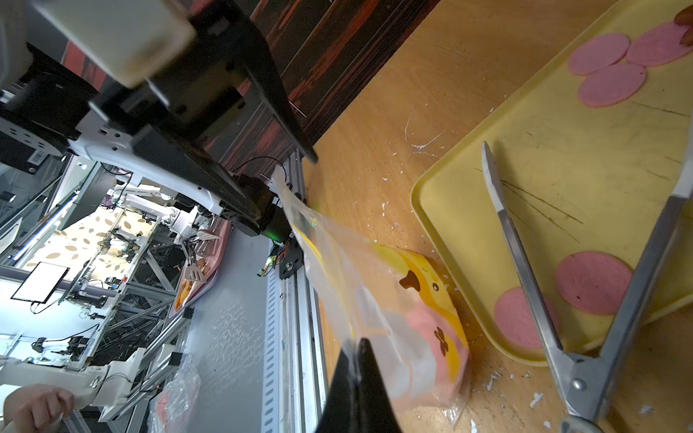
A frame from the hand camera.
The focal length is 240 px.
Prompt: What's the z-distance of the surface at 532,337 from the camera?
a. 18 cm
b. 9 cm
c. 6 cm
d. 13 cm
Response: a.

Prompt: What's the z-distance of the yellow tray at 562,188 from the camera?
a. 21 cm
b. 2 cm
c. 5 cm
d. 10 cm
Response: a.

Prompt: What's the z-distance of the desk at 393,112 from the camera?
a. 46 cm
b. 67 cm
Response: a.

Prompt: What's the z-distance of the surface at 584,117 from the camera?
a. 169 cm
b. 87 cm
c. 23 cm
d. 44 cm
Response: c.

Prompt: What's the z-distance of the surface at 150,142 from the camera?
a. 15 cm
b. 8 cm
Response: a.

